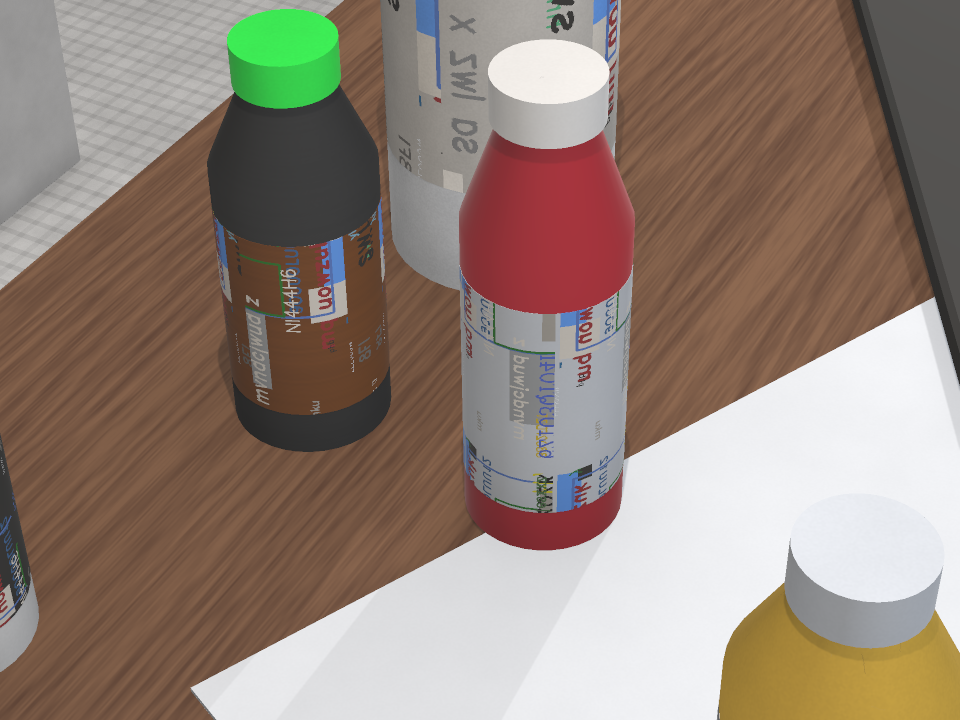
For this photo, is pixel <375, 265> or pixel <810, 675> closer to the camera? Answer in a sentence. Of the two, pixel <375, 265> and pixel <810, 675>, the one nearest the camera is pixel <810, 675>.
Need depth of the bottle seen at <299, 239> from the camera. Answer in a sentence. The camera is separated from the bottle seen at <299, 239> by 21.8 inches.
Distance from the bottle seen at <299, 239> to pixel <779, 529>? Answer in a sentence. The bottle seen at <299, 239> lies at a distance from pixel <779, 529> of about 6.3 inches.
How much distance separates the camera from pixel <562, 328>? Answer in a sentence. The picture puts pixel <562, 328> at a depth of 20.4 inches.
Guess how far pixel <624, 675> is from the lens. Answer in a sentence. The z-distance from the camera to pixel <624, 675> is 21.0 inches.
